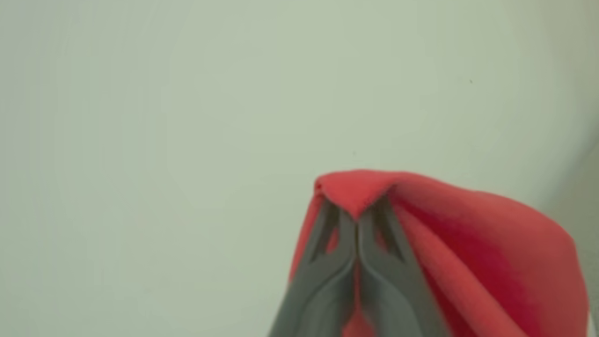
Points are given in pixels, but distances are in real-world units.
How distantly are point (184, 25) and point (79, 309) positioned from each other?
0.321 meters

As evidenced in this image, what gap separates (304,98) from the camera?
599mm

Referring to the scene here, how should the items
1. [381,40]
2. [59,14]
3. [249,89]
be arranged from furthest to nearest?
[381,40]
[249,89]
[59,14]

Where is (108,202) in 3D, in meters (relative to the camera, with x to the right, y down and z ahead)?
(-0.193, 0.034, 0.474)

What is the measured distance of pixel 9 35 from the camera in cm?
43.2

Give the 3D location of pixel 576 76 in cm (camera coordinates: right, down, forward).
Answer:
(71.1, -23.5, 99.7)

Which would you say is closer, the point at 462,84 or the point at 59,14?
the point at 59,14

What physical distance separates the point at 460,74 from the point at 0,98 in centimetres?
68.2

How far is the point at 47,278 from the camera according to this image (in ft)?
1.462

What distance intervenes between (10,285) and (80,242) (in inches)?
2.58

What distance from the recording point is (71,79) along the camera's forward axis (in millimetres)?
459

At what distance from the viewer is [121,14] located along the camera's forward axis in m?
0.482

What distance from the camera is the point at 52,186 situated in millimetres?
450

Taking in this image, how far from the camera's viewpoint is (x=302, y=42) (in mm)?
599

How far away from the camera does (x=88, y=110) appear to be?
0.467 metres

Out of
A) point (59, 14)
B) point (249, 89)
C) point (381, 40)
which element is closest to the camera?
point (59, 14)

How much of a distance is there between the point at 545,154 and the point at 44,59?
91.5 cm

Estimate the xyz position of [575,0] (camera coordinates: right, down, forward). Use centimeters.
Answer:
(70.2, -42.8, 97.3)

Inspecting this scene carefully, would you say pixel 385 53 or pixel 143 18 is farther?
pixel 385 53

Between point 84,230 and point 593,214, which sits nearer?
point 84,230

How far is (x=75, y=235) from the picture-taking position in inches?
18.05

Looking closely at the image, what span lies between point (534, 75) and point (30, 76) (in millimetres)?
915

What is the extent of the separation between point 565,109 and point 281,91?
29.94 inches
